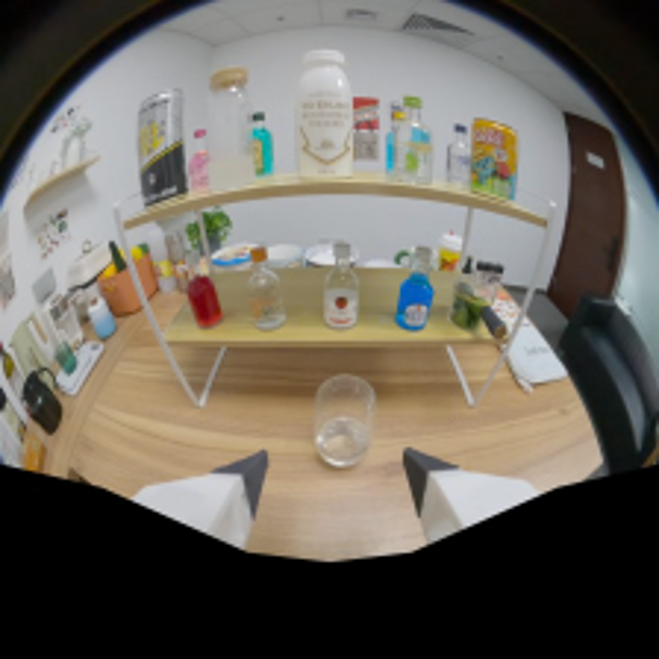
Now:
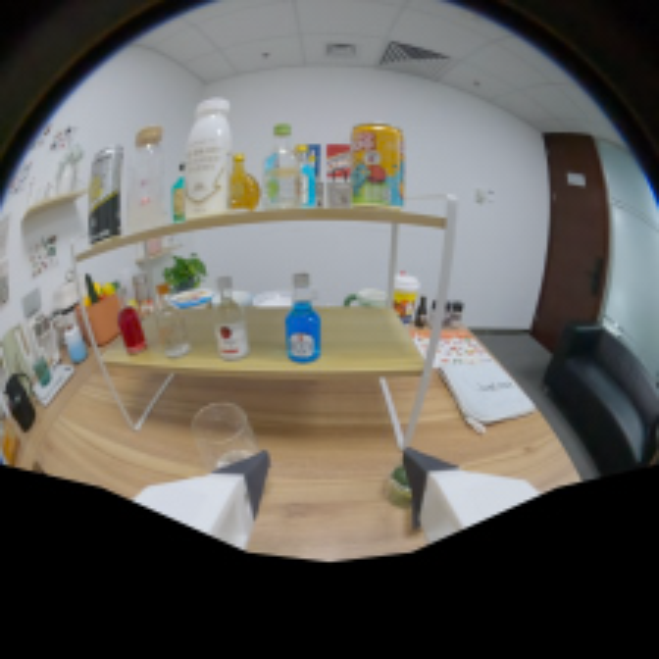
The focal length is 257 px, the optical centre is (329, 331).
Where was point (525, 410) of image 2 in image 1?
[559, 375]
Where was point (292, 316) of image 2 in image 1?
[409, 285]
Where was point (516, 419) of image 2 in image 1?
[554, 382]
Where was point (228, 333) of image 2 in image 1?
[343, 304]
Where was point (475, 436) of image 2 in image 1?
[523, 395]
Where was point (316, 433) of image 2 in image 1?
[396, 393]
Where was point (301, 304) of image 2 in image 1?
[418, 274]
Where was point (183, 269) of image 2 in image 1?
[208, 223]
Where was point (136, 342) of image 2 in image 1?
[211, 315]
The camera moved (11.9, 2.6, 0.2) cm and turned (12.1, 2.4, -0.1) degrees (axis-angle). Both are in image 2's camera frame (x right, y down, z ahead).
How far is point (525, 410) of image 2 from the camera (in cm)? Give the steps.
Same point in image 1: (559, 375)
Lens distortion: too large to triangulate
Depth by eye ≈ 38.3 cm
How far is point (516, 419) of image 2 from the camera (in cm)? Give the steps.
Same point in image 1: (554, 382)
Lens distortion: too large to triangulate
Depth by eye ≈ 38.6 cm
